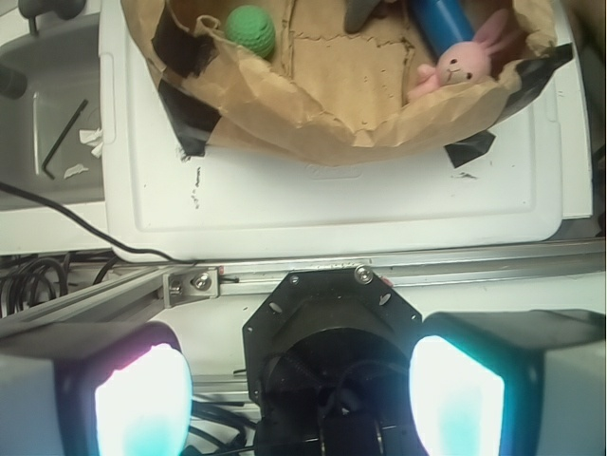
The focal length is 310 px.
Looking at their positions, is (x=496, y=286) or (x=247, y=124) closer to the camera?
(x=247, y=124)

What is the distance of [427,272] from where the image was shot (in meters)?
0.27

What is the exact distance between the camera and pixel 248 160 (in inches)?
11.04

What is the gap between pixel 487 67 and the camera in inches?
8.59

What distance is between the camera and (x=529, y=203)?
0.27m

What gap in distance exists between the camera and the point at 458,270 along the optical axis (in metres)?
0.27

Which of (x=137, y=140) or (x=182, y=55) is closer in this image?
(x=182, y=55)

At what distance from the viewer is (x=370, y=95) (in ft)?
0.90

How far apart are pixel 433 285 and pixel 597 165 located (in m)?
0.20

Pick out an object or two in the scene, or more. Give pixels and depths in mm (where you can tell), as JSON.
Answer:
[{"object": "brown paper bag", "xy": [313, 108], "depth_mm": 158}, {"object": "metal rail", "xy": [379, 271]}, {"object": "blue cylinder", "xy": [438, 21], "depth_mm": 242}, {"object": "green ball", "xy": [248, 28], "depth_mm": 236}, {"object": "pink bunny", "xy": [460, 59], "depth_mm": 218}, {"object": "white tray", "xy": [332, 203], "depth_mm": 276}]

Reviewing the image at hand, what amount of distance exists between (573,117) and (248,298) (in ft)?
1.13

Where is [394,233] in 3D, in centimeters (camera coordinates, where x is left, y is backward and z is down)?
(-9.2, -27.2, 0.1)

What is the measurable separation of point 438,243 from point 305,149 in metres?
0.16

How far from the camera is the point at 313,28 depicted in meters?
0.27

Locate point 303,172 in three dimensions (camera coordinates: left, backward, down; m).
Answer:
(-0.013, -0.278, -0.053)

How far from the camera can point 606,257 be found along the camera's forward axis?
0.857 feet

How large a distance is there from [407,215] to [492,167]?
8.8 centimetres
